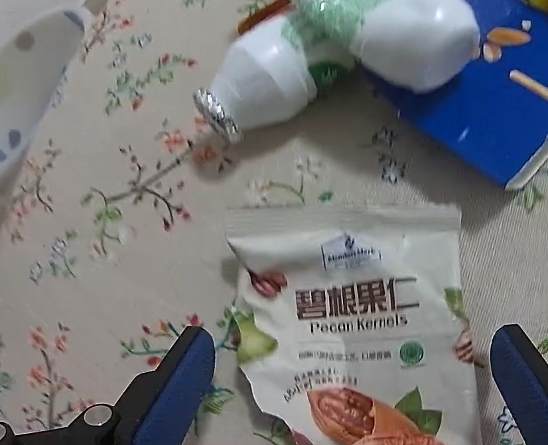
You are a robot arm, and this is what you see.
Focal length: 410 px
Determine whether pixel (436,116) is located at a distance greater than 0.3 meters from the camera.
[A] No
[B] Yes
Answer: [A]
What's the distance from my viewpoint to pixel (68,392)?
[A] 0.152 meters
[B] 0.262 meters
Answer: [A]
Which is farther out, pixel (214,295) or pixel (71,434)?
[A] pixel (71,434)
[B] pixel (214,295)
Answer: [B]
What is the distance between the camera and pixel (403,331)?
[A] 0.174 meters
[B] 0.265 meters
[C] 0.402 meters
[D] 0.115 meters
Answer: [D]
How distant is pixel (403,331) from pixel (520,390)?
[A] 0.041 meters
[B] 0.009 meters
[C] 0.005 meters
[D] 0.020 meters
Answer: [A]
I'd like to know which is nearer the camera: pixel (223,300) or pixel (520,390).
[A] pixel (223,300)
[B] pixel (520,390)
Answer: [B]
How much distance lies between pixel (436,116) and pixel (71,434), point to point?
[A] 0.138 meters
[B] 0.071 meters
Answer: [A]
